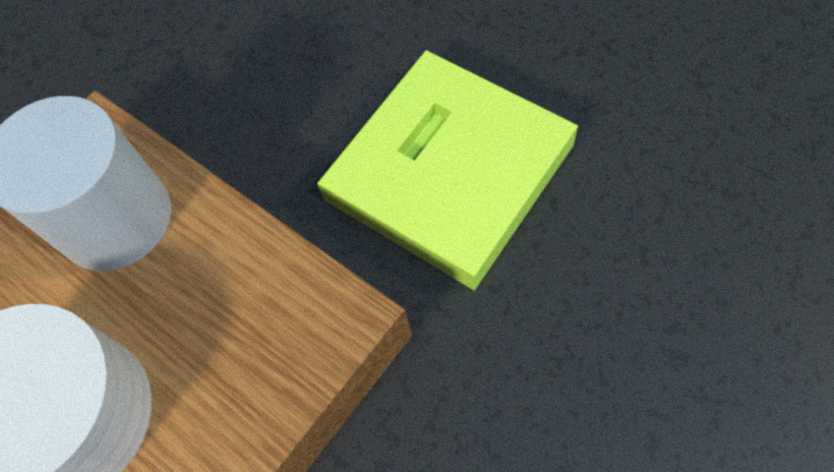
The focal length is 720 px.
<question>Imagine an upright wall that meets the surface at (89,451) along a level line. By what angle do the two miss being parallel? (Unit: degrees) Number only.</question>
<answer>0</answer>
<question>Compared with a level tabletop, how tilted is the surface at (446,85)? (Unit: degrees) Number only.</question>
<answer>0</answer>
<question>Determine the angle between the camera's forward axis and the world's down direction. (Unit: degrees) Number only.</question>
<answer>25</answer>
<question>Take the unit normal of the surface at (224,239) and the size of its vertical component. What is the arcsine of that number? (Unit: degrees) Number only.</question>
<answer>90</answer>
